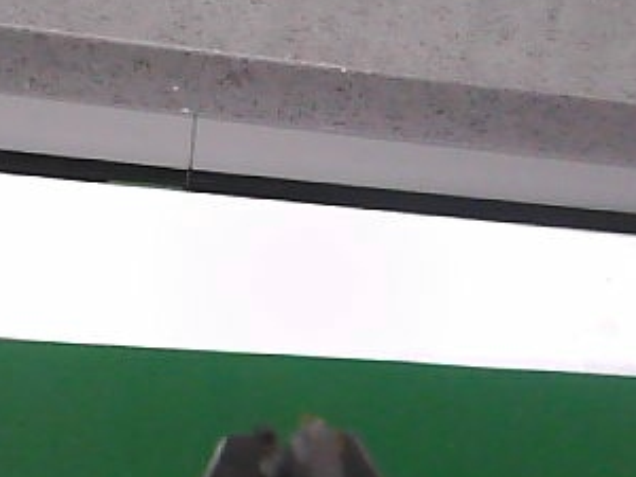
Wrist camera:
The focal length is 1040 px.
Input: I'd like to know which is nearer the camera: the spot at pixel (60, 359) or the spot at pixel (20, 5). Use a full sentence.
Output: Of the spot at pixel (60, 359) and the spot at pixel (20, 5), the one in front from the camera's view is the spot at pixel (60, 359).
Input: Guess how far the spot at pixel (111, 81) is from the lens. Use a full sentence.
Output: The distance between the camera and the spot at pixel (111, 81) comes out to 54.0 cm.
Input: Tell me how far it is between the spot at pixel (471, 348) and the spot at pixel (75, 107). Use a full sentence.
Output: Measured point to point, the spot at pixel (471, 348) and the spot at pixel (75, 107) are 24.7 cm apart.
Input: How far away does the spot at pixel (66, 251) sit from the point where this was shot? Use a full sentence.
Output: The distance from the camera to the spot at pixel (66, 251) is 54.1 cm.
Input: what depth is the spot at pixel (75, 107) at
Use a full sentence.
Output: The spot at pixel (75, 107) lies at roughly 56.0 cm from the camera.
Input: Which one is more in the foreground, the spot at pixel (319, 452) or the spot at pixel (471, 348)? Use a full sentence.
Output: Comparing the spot at pixel (319, 452) with the spot at pixel (471, 348), the nearer to the camera is the spot at pixel (319, 452).
